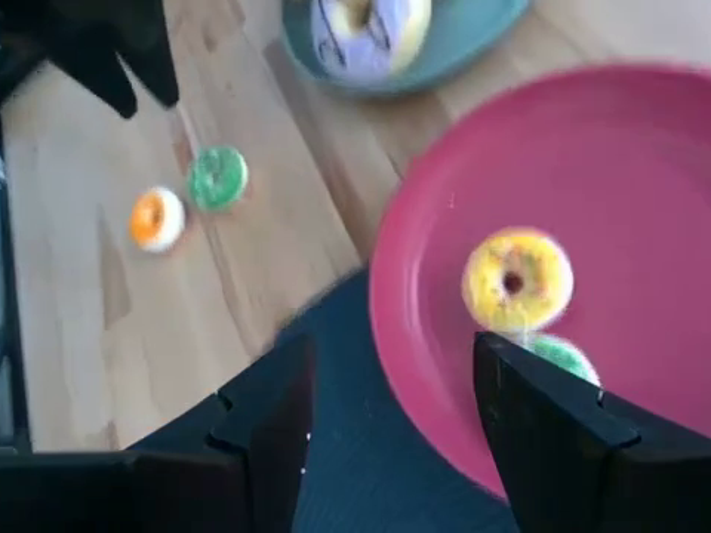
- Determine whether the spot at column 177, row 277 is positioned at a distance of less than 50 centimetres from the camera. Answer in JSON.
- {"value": true}
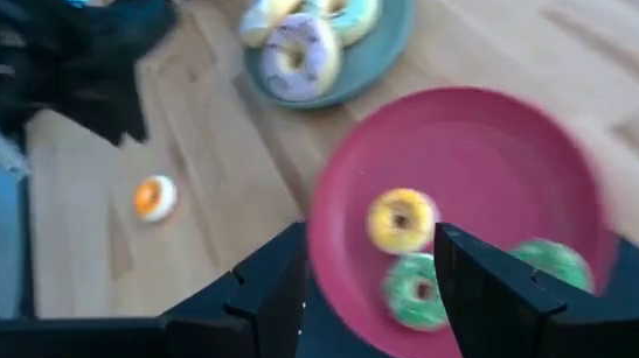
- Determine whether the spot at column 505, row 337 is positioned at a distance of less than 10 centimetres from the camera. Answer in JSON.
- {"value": true}
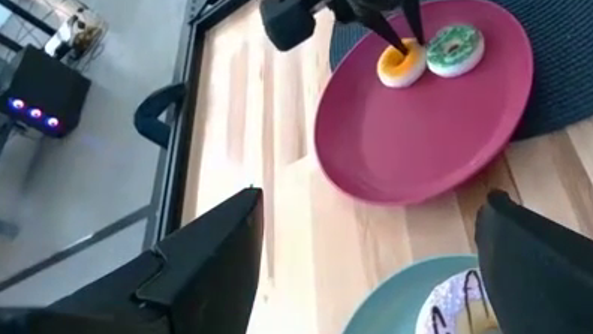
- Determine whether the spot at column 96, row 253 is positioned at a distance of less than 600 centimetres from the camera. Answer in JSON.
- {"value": true}
